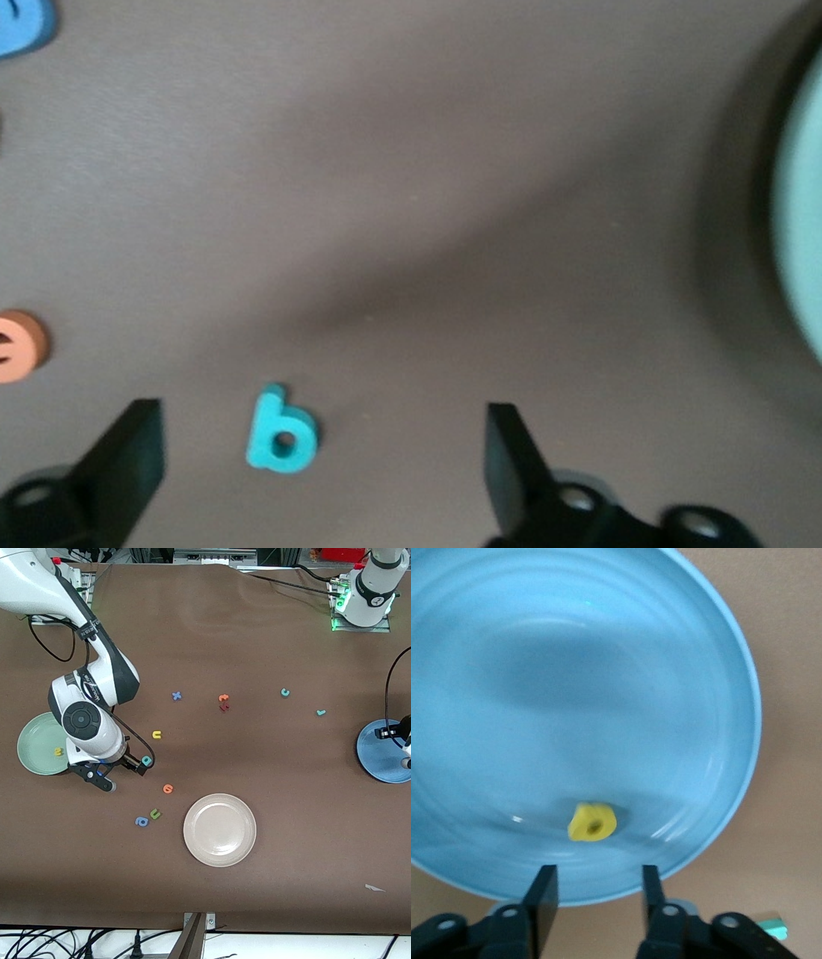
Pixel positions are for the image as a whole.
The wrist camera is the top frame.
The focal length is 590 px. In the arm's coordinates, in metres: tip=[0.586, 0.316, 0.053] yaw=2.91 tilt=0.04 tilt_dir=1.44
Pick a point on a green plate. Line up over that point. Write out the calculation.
Green plate: at (820, 218)
Going straight down, the gripper lands at: (336, 339)
Gap right in the image ≈ 0.168 m
Gap up in the image ≈ 0.048 m
Image right, in the arm's axes = (cos(yaw), sin(yaw)) = (cos(2.91), sin(2.91)) = (-0.973, 0.230)
Image up, in the arm's axes = (-sin(yaw), cos(yaw)) = (-0.230, -0.973)
Move = gap right · image right + gap up · image up = 0.168 · (-0.973, 0.230) + 0.048 · (-0.230, -0.973) = (-0.175, -0.008) m
Target = tip + move = (0.586, 0.316) + (-0.175, -0.008) = (0.411, 0.308) m
Distance to move = √((-0.175)² + (-0.008)²) = 0.175 m
Lined up to begin with (within 0.02 m)? 0.175 ≥ 0.02, so no
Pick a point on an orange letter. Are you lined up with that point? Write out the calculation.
Orange letter: at (5, 347)
Going straight down, the gripper lands at: (336, 339)
Gap right in the image ≈ -0.121 m
Gap up in the image ≈ 0.002 m
Image right, in the arm's axes = (cos(yaw), sin(yaw)) = (cos(2.91), sin(2.91)) = (-0.973, 0.230)
Image up, in the arm's axes = (-sin(yaw), cos(yaw)) = (-0.230, -0.973)
Move = gap right · image right + gap up · image up = -0.121 · (-0.973, 0.230) + 0.002 · (-0.230, -0.973) = (0.117, -0.030) m
Target = tip + move = (0.586, 0.316) + (0.117, -0.030) = (0.703, 0.286) m
Distance to move = √(0.117² + (-0.030)²) = 0.121 m
Lined up (within 0.02 m)? 0.121 ≥ 0.02, so no
